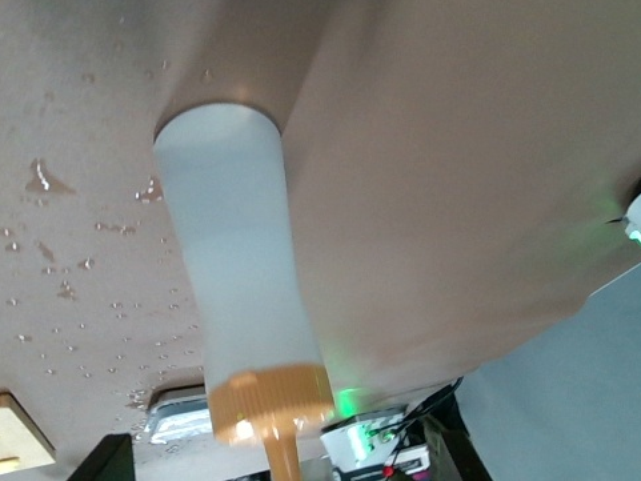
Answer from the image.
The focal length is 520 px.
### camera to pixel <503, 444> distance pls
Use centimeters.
195.1 cm.

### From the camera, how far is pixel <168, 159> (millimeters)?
Depth: 269 mm.

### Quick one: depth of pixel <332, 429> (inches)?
That's 51.2 in.

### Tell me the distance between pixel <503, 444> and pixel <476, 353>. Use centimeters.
Looks like 119.1 cm.

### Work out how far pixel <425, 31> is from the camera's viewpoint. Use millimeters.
261 mm.

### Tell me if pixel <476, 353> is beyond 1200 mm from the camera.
no

